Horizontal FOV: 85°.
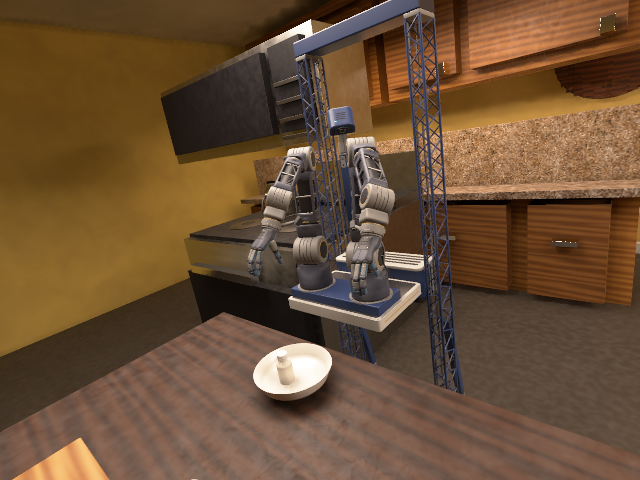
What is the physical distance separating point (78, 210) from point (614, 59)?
557.5cm

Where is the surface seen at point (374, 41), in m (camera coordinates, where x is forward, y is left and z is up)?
(3.725, -0.587, 2.136)

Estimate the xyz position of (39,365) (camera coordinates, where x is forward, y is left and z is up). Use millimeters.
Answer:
(3176, 2574, -1152)

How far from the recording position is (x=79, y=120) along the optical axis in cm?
385.7

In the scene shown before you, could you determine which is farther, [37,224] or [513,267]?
[37,224]

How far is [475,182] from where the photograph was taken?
3.15m

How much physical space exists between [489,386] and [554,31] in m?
2.65

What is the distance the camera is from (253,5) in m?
3.95

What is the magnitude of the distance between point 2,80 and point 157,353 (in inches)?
150.35

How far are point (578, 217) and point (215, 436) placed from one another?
109.79 inches

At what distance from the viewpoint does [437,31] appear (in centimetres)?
316.6

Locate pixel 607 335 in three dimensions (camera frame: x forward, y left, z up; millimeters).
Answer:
(2326, -1932, -642)

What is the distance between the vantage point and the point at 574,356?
2184mm

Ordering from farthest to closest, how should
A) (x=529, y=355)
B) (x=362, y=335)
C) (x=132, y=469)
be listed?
1. (x=529, y=355)
2. (x=362, y=335)
3. (x=132, y=469)

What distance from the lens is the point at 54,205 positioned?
3.73 meters

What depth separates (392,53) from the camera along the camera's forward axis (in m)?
3.49

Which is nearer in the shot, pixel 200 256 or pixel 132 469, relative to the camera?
pixel 132 469

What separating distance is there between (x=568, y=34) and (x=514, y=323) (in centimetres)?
221.3

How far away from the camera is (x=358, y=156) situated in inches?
40.79

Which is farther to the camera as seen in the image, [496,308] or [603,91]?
[603,91]

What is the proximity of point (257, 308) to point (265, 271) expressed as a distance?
10.88 inches

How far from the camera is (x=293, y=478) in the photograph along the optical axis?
27.34 inches

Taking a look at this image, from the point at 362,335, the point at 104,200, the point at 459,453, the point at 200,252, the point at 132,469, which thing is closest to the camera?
the point at 459,453
